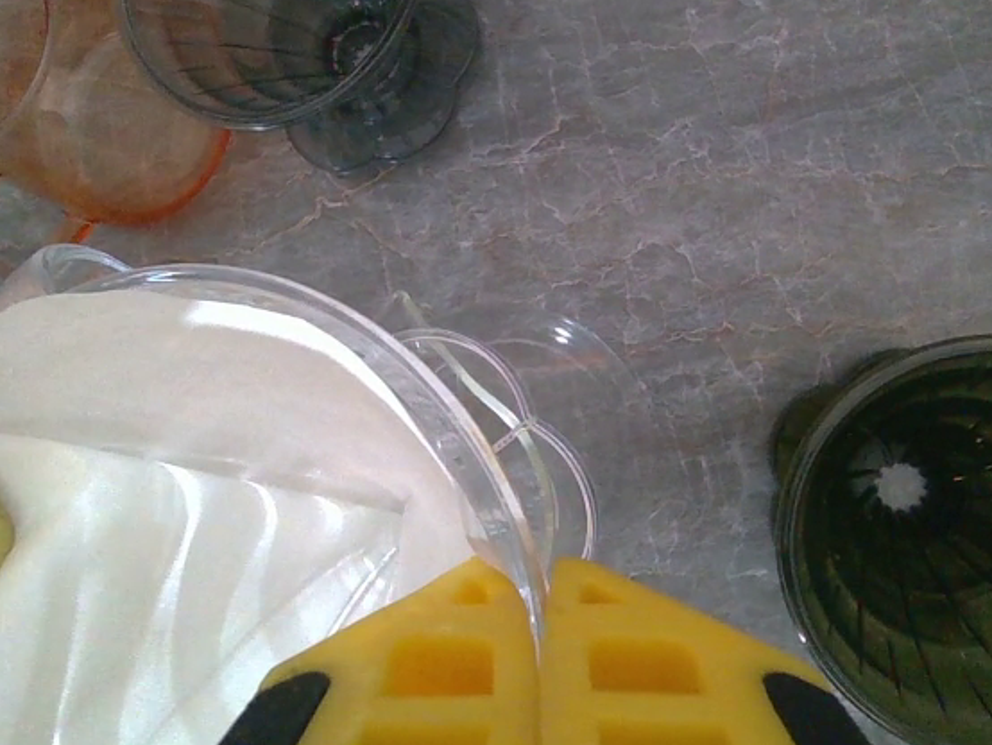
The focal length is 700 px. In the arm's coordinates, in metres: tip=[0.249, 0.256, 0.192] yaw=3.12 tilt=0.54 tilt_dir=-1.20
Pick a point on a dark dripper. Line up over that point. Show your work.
Dark dripper: at (946, 527)
Going straight down, the gripper lands at: (651, 443)
Gap right in the image: about 0.102 m
Gap up in the image: about -0.027 m
Image right, in the arm's axes = (cos(yaw), sin(yaw)) = (cos(3.12), sin(3.12)) = (-1.000, 0.022)
Image up, in the arm's axes = (-sin(yaw), cos(yaw)) = (-0.022, -1.000)
Move = gap right * image right + gap up * image up = 0.102 * (-1.000, 0.022) + (-0.027) * (-0.022, -1.000) = (-0.101, 0.029) m
New position = tip + move = (0.249, 0.256) + (-0.101, 0.029) = (0.148, 0.285) m
Distance to move = sqrt((-0.101)^2 + 0.029^2) = 0.105 m
Lined up before the move (within 0.02 m)? 0.105 >= 0.02, so no
